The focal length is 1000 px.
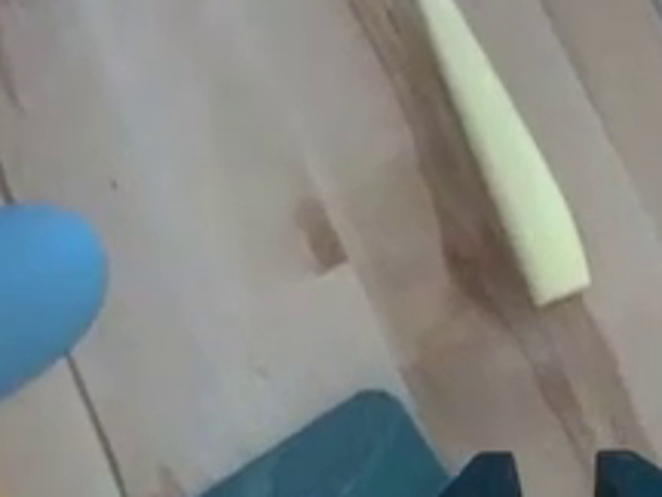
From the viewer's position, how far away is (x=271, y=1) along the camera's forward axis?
327mm

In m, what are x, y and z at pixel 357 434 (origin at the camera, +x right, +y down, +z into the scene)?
(0.008, 0.053, 0.283)

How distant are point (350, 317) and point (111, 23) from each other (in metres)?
0.121

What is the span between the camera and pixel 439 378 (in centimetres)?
29.0

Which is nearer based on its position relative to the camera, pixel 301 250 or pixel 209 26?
pixel 301 250

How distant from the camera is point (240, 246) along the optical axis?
307mm

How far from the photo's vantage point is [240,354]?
0.299 meters

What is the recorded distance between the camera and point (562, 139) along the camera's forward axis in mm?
304

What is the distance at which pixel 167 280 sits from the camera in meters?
0.307

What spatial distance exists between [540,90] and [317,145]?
7.1cm

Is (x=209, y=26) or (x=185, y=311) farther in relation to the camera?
(x=209, y=26)

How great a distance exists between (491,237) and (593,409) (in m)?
0.060

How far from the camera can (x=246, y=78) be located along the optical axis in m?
0.321

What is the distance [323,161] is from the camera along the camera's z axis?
1.021 feet

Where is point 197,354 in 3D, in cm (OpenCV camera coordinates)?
(-3.8, 3.1, 30.0)

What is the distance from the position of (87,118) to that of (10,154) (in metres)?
0.025

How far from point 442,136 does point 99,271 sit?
11.0cm

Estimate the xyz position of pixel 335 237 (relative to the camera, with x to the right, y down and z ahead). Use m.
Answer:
(0.002, -0.003, 0.304)

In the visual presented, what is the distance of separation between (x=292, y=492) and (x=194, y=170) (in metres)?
0.103

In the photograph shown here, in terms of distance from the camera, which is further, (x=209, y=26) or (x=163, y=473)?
(x=209, y=26)

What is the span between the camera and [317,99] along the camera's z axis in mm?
317
